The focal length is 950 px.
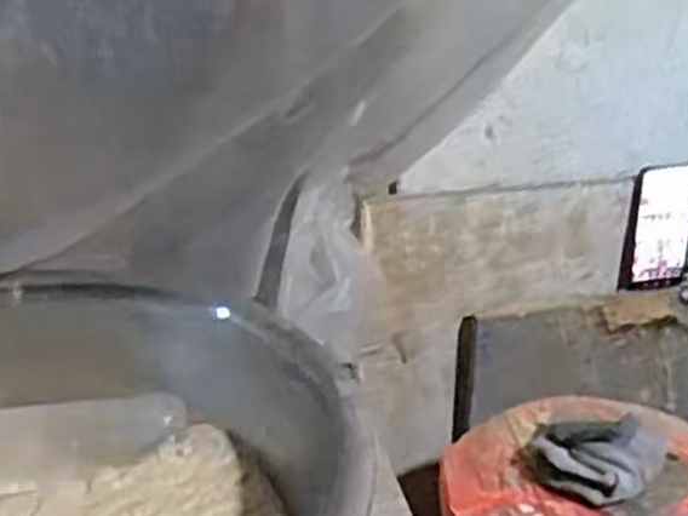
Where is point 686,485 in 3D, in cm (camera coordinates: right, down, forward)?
(33.0, 21.9, 91.5)

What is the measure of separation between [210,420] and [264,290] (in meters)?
0.153

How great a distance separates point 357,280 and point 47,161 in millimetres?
364

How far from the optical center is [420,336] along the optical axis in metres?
1.156

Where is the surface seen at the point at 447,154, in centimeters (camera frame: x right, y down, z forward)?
(11.8, -11.8, 108.0)

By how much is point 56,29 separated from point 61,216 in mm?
214

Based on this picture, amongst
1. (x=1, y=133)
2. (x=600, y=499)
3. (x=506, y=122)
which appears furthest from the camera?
(x=506, y=122)

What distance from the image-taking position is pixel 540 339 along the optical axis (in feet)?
3.932

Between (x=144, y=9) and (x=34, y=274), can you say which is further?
(x=34, y=274)

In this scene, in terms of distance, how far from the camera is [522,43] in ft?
3.237

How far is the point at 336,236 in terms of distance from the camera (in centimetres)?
108.1

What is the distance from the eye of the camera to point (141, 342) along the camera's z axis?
1.059 metres

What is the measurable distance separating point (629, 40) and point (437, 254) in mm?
326

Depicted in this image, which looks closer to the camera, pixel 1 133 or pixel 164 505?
pixel 164 505

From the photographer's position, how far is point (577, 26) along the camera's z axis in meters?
1.017

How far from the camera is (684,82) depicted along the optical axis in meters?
1.112

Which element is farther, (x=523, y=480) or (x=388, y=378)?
(x=388, y=378)

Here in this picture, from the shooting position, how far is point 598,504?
881mm

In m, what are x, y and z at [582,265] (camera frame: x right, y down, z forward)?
(0.297, 0.010, 1.185)

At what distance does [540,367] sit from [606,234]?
191mm

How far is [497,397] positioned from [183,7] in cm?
63.5

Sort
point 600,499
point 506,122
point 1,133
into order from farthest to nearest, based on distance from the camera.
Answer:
point 506,122
point 1,133
point 600,499

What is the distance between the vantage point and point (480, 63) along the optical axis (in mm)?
992
